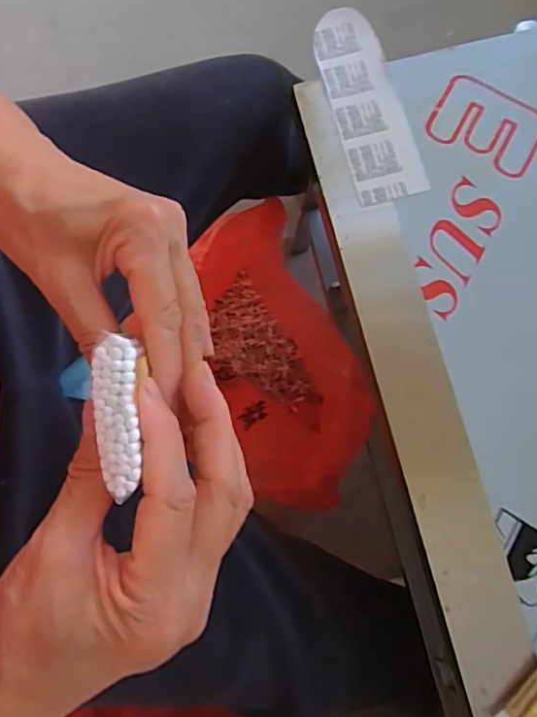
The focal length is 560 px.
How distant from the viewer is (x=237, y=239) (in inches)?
28.17

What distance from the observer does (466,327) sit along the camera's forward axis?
0.47 metres

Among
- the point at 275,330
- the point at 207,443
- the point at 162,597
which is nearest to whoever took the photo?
the point at 162,597

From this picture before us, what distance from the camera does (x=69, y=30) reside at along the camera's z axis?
3.056 feet

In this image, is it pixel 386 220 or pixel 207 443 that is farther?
pixel 386 220

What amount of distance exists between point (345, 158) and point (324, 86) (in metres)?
0.07

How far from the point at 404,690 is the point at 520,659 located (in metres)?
0.26

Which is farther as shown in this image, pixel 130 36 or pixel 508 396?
pixel 130 36

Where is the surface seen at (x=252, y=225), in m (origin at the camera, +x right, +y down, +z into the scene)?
(-0.020, -0.174, 0.707)

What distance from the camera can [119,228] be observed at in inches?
8.68

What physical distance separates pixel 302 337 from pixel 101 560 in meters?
0.50

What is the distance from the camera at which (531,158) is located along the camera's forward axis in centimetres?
47.7

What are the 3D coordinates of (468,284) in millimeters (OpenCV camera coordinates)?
(164, -64, 471)

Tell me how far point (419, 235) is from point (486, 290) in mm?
70

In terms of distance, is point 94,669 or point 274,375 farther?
point 274,375

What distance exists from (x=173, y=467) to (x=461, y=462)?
1.019 feet

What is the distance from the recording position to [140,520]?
0.682 ft

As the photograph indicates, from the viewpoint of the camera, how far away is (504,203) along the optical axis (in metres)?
0.47

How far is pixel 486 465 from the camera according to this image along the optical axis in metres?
0.47

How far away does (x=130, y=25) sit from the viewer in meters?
0.94

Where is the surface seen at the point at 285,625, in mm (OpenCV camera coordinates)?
(12, 202, 474)

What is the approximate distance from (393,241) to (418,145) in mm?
92

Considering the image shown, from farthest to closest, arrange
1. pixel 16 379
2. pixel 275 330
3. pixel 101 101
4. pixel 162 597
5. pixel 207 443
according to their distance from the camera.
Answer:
1. pixel 275 330
2. pixel 101 101
3. pixel 16 379
4. pixel 207 443
5. pixel 162 597
